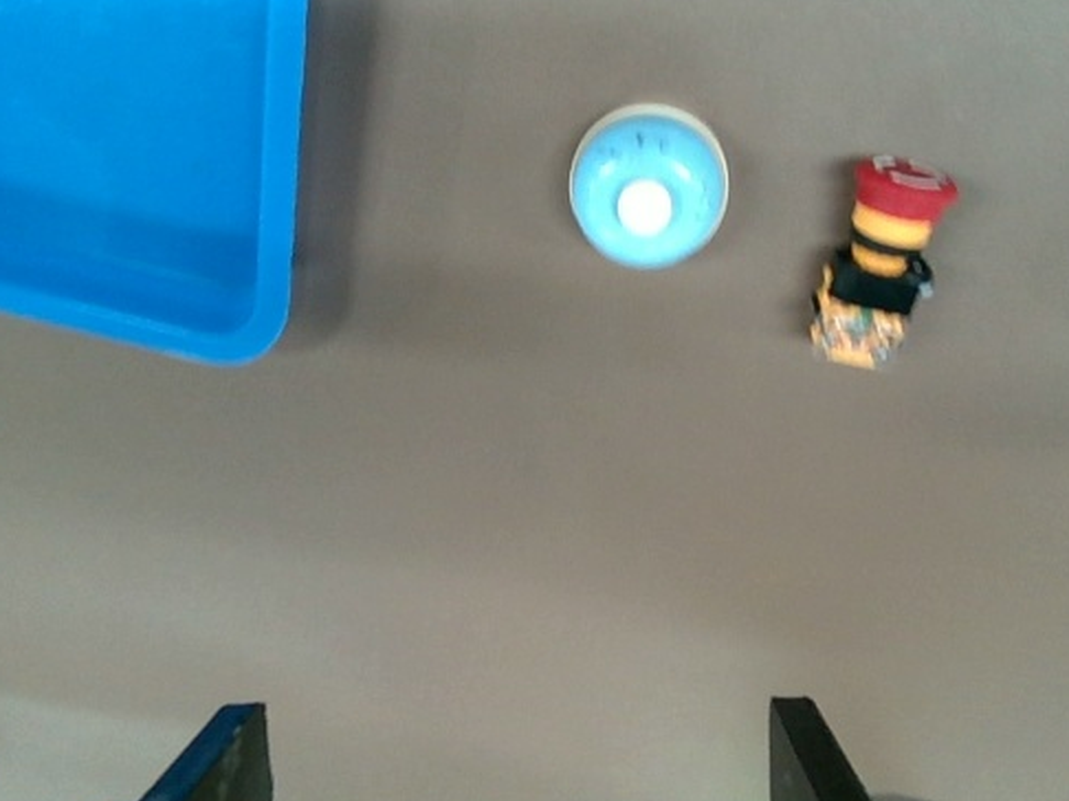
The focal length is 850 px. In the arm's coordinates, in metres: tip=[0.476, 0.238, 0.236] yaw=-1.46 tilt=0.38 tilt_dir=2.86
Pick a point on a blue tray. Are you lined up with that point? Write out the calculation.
Blue tray: at (89, 38)
Where the gripper would land: (625, 298)
Offset right in the picture ≈ -0.222 m
Offset up in the picture ≈ 0.108 m
Picture right, in the arm's axes = (cos(yaw), sin(yaw)) = (cos(-1.46), sin(-1.46)) = (0.111, -0.994)
Picture up, in the arm's axes = (-sin(yaw), cos(yaw)) = (0.994, 0.111)
Move = offset right × picture right + offset up × picture up = -0.222 × (0.111, -0.994) + 0.108 × (0.994, 0.111) = (0.083, 0.233) m
Target = tip + move = (0.476, 0.238) + (0.083, 0.233) = (0.559, 0.471) m
Distance to move = √(0.083² + 0.233²) = 0.247 m
Lined up (within 0.02 m)? 0.247 ≥ 0.02, so no
